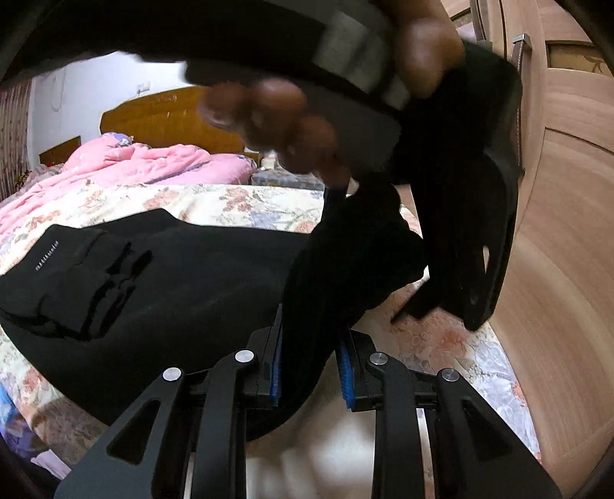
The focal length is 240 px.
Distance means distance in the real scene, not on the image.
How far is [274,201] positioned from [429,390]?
420 millimetres

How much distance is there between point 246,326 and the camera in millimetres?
173

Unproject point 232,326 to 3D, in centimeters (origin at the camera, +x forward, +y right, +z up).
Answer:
(17.0, -5.9, -5.6)

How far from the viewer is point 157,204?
1.336 ft

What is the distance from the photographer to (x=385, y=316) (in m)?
0.187

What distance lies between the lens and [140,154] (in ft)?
3.811

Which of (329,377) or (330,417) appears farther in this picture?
(329,377)

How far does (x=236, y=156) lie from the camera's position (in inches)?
55.81

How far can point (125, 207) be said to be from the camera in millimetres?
385

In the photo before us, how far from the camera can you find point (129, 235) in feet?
0.850

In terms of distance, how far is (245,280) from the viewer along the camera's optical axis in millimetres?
218

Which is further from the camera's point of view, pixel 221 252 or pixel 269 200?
pixel 269 200

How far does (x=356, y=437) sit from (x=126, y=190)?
0.691m

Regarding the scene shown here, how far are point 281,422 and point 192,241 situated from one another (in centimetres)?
22.1

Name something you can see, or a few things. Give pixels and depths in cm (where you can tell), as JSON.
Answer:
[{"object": "wooden headboard", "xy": [169, 119], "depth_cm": 139.7}, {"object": "bed", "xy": [215, 204], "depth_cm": 41.5}, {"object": "pink quilt", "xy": [127, 169], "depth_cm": 88.8}, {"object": "tall wood-panelled wardrobe", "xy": [568, 184]}]

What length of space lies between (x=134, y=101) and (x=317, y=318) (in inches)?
95.36

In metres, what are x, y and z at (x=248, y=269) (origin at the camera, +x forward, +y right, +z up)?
(0.231, -0.060, -0.016)

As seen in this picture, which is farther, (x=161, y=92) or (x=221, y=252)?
(x=161, y=92)
